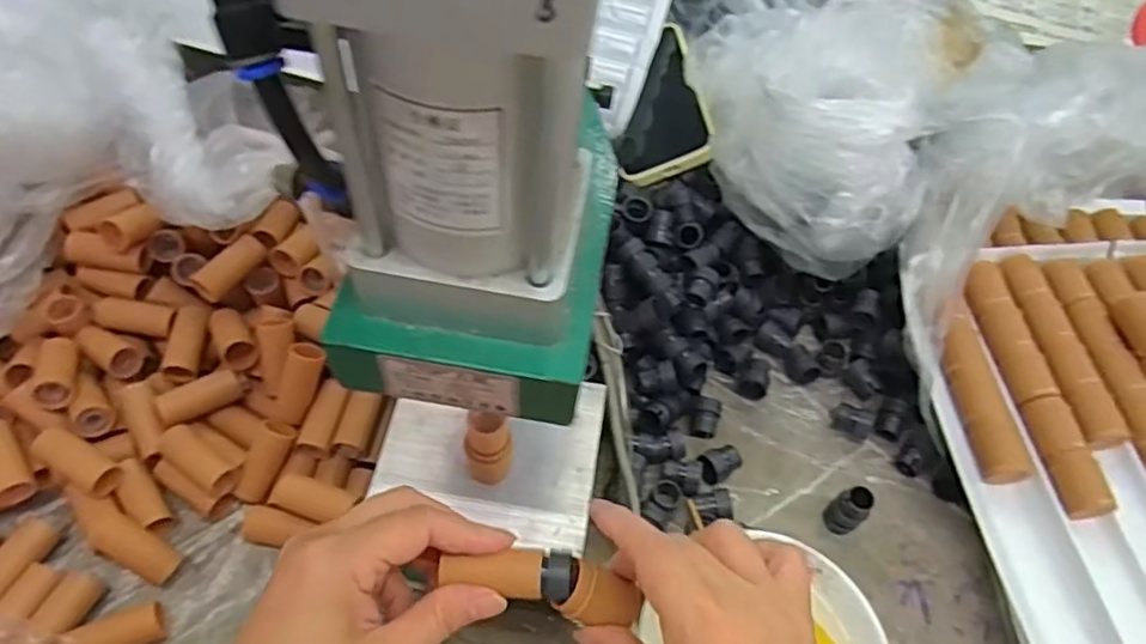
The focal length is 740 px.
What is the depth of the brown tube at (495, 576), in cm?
31.9
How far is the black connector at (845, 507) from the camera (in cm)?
45.0
